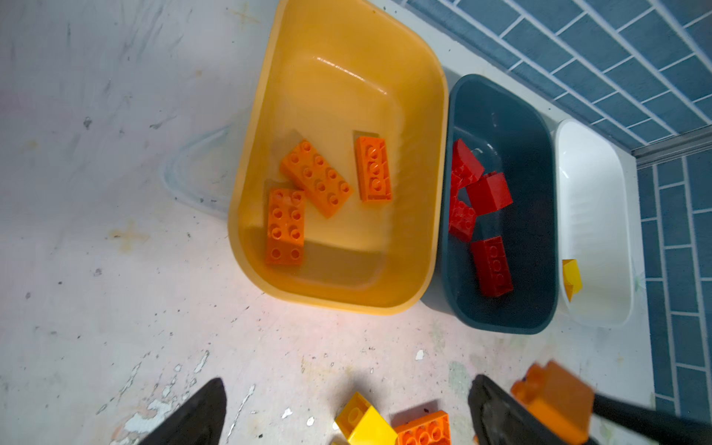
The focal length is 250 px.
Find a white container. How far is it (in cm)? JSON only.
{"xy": [594, 237], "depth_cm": 36.9}
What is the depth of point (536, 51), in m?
0.410
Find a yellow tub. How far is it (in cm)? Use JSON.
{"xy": [352, 79], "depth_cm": 27.6}
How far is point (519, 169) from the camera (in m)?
0.328
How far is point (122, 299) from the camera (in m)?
0.183
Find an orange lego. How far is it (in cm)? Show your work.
Pixel: (307, 169)
Endpoints: (290, 152), (342, 205)
Apparent span = √((342 - 290)² + (205 - 152)²) = 74 px
Real span ≈ 6.3 cm
Distance = focal length · real span / apparent span = 250 · 6.3 / 74 = 21.3 cm
